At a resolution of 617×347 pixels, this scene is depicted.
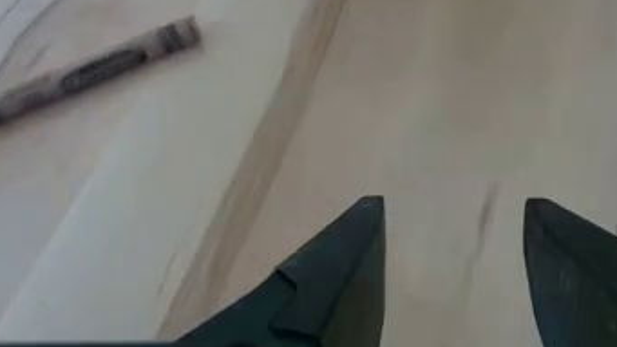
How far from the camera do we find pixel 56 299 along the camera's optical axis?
17.8cm

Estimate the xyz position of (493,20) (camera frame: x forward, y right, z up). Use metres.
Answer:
(0.195, 0.064, 0.053)

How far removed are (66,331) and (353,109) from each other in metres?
0.102

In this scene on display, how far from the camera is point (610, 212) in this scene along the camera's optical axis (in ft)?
0.514

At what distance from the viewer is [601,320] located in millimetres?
71

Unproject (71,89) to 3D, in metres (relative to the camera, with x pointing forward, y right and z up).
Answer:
(0.209, -0.078, 0.029)

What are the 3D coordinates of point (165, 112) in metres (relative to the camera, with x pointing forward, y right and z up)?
(0.201, -0.046, 0.020)

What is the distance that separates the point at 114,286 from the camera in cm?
17.6

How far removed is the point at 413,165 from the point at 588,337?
0.104 meters

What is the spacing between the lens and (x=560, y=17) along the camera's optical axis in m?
0.190

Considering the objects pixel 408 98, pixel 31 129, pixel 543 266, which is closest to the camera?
pixel 543 266

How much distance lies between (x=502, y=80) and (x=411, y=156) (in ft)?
0.134

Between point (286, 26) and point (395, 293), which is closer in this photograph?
point (395, 293)

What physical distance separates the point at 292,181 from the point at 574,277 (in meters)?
0.111

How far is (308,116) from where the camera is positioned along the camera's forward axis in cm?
19.0

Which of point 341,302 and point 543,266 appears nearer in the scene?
point 341,302

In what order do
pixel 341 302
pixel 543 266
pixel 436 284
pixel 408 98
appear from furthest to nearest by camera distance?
pixel 408 98, pixel 436 284, pixel 543 266, pixel 341 302

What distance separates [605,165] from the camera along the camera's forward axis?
163 millimetres

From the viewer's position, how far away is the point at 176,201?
18.5cm

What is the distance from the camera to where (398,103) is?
0.186 m

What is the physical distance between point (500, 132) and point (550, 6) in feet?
0.186

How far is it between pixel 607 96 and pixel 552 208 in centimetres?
9.8
